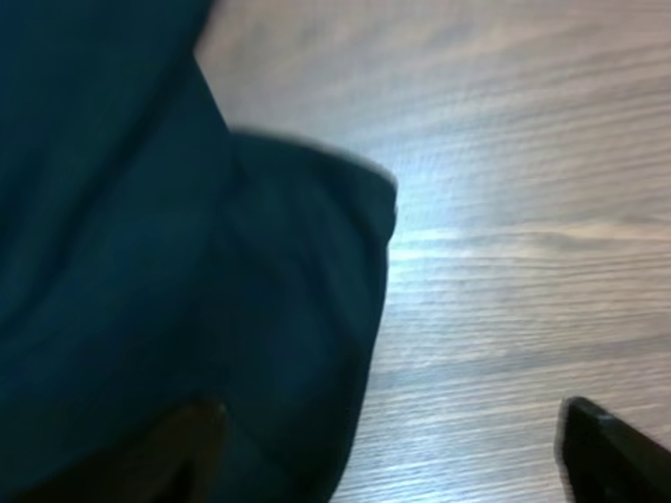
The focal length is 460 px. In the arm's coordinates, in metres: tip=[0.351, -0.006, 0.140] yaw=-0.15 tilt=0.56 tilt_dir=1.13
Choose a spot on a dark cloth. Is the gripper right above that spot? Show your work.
Dark cloth: at (164, 243)
Spot straight below the gripper: (338, 337)
Error right in the image ≈ -0.085 m
Error up in the image ≈ 0.045 m
Image right, in the arm's axes = (cos(yaw), sin(yaw)) = (cos(-0.15), sin(-0.15)) = (0.989, -0.149)
Image up, in the arm's axes = (-sin(yaw), cos(yaw)) = (0.149, 0.989)
Move = error right × image right + error up × image up = -0.085 × (0.989, -0.149) + 0.045 × (0.149, 0.989) = (-0.077, 0.057) m
New position = tip + move = (0.351, -0.006) + (-0.077, 0.057) = (0.274, 0.051) m
Length of the move = √((-0.077)² + 0.057²) = 0.096 m
Lined up (within 0.02 m)? 0.096 ≥ 0.02, so no
